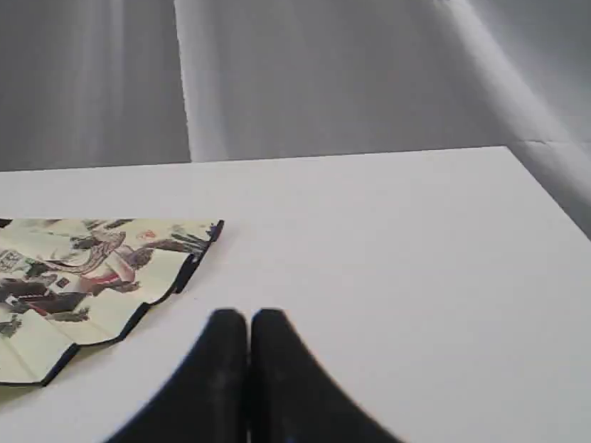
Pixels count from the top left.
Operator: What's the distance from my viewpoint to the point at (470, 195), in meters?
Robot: 0.609 meters
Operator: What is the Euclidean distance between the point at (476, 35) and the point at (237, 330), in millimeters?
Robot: 846 millimeters
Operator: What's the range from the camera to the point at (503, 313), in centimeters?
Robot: 44.9 centimeters
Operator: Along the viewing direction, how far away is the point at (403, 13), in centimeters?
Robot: 84.4 centimeters
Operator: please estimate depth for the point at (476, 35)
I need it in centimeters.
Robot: 87.0 centimeters
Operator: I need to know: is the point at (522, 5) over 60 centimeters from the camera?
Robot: yes
